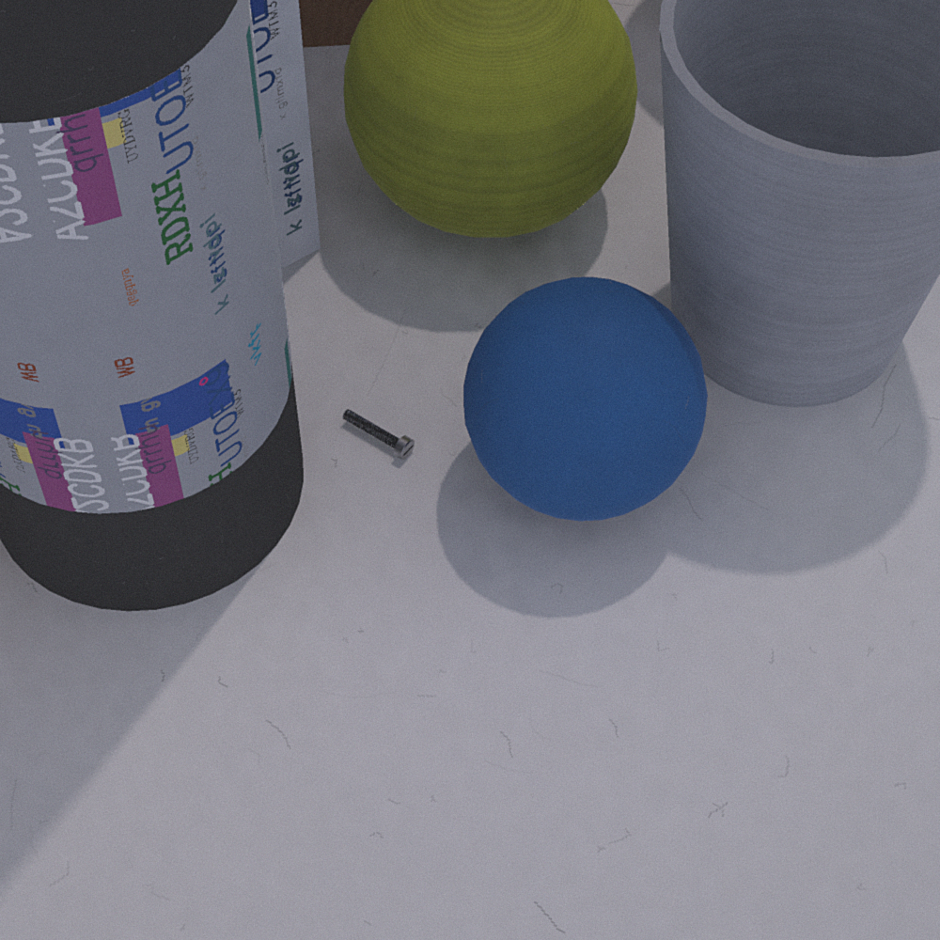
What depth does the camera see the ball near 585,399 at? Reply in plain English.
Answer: The camera sees the ball near 585,399 at a depth of 36.9 centimetres.
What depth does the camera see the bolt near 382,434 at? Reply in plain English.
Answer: The camera sees the bolt near 382,434 at a depth of 42.1 centimetres.
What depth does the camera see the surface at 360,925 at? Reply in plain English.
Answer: The camera sees the surface at 360,925 at a depth of 35.1 centimetres.
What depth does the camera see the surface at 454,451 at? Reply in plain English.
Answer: The camera sees the surface at 454,451 at a depth of 42.4 centimetres.
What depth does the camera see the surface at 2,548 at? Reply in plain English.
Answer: The camera sees the surface at 2,548 at a depth of 40.5 centimetres.
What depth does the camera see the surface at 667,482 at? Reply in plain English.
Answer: The camera sees the surface at 667,482 at a depth of 38.8 centimetres.
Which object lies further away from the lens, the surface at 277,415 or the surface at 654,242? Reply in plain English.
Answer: Of the surface at 277,415 and the surface at 654,242, the one sitting further away is the surface at 654,242.
